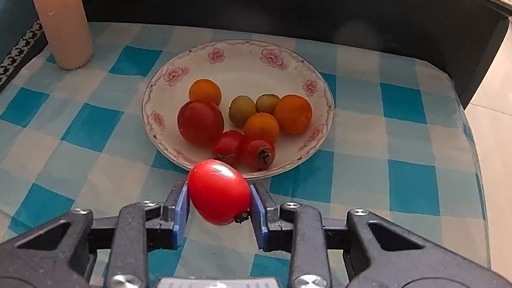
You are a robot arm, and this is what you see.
How far is the red fruit at (x=219, y=192) located from the small brown-green round fruit at (x=242, y=106)? Roughly is fine.
Answer: 18 cm.
With the gripper opened to 4 cm, will the red fruit at (x=219, y=192) fit between the fingers? True or false?
Answer: True.
Which is the closer of the two, the blue-checked cloth at (x=61, y=140) or the red fruit at (x=219, y=192)?
Answer: The red fruit.
Say which is more distant from the camera: the plate or the small brown-green round fruit at (x=242, y=106).
Answer: The plate.
How far apart, point to point, are the blue-checked cloth at (x=61, y=140) and the plate at (x=251, y=68)? Roughly is fine.
Answer: 23 cm.
